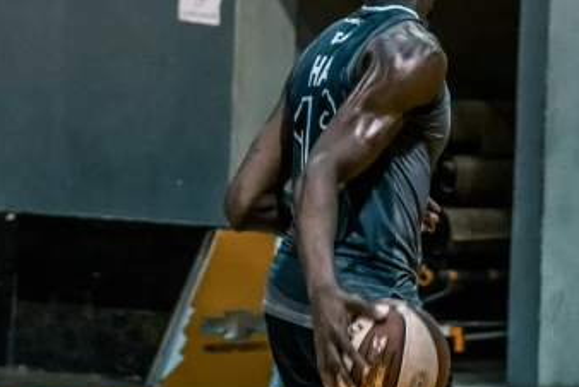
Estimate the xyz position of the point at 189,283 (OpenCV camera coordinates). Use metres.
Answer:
(-0.61, 0.55, 25.51)

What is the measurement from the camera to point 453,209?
96.7 feet

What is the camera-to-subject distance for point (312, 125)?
10020 mm

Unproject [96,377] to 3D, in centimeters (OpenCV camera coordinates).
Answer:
(-129, 123, 2786)

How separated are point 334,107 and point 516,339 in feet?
54.7

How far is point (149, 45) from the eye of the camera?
28640 mm

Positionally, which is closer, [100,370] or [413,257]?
[413,257]

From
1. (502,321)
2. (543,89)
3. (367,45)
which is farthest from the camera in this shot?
(502,321)

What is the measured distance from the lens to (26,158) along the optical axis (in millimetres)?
29530

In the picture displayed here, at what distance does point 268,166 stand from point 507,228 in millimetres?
19856

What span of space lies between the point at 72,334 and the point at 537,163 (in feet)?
12.5

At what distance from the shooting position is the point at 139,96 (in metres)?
28.7

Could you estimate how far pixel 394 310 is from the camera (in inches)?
363

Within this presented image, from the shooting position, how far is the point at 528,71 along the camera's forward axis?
26.4m

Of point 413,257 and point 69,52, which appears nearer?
point 413,257

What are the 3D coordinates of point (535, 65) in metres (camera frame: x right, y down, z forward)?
(1.55, -0.81, 26.29)

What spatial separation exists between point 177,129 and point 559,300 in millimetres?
3461

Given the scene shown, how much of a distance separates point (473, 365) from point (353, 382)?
20792 millimetres

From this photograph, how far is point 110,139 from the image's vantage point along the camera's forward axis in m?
28.9

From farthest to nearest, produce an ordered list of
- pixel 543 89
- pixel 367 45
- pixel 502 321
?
pixel 502 321 → pixel 543 89 → pixel 367 45

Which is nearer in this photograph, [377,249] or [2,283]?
[377,249]

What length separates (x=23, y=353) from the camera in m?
28.7

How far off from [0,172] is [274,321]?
64.7 feet
